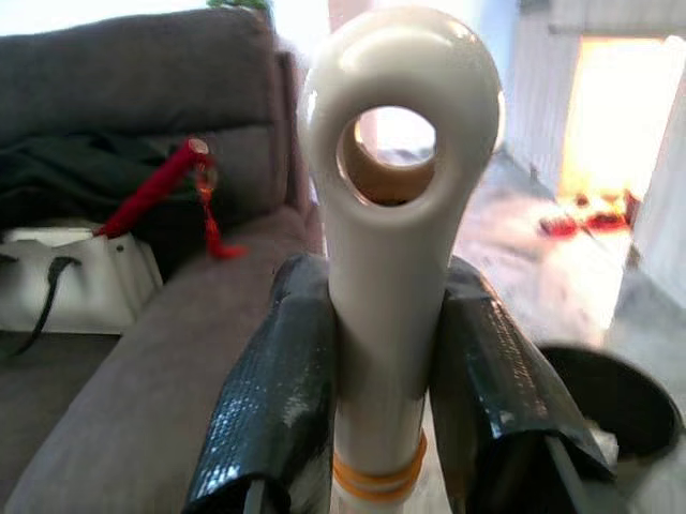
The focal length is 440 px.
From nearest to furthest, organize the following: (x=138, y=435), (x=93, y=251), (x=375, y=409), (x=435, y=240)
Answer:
(x=435, y=240) < (x=375, y=409) < (x=138, y=435) < (x=93, y=251)

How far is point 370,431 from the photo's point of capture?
0.091m

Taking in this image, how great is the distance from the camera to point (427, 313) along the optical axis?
0.075m

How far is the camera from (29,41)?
2.845ft

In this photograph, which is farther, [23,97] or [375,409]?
[23,97]

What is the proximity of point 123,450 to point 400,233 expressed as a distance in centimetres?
43.5

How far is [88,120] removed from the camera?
86.9cm

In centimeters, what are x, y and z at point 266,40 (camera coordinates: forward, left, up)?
(90.3, 16.4, 44.8)

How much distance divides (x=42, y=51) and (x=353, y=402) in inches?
41.95

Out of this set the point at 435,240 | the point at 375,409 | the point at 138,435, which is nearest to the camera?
the point at 435,240

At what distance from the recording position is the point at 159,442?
1.312ft

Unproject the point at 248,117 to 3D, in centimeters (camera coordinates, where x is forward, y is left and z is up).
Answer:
(88.2, 19.7, 28.1)

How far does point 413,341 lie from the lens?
77 millimetres

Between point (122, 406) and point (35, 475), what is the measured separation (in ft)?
0.286

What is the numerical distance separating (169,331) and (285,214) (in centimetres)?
43.5

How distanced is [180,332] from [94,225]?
1.068ft

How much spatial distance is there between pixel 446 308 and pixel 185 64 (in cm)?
92.4

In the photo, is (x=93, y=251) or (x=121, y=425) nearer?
(x=121, y=425)

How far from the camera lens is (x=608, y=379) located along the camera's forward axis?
886 millimetres

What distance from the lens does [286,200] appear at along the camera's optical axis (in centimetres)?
99.3

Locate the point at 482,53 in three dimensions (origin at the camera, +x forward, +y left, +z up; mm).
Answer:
(65, -20, 30)

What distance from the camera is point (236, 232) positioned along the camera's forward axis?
831 millimetres

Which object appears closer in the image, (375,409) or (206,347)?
(375,409)
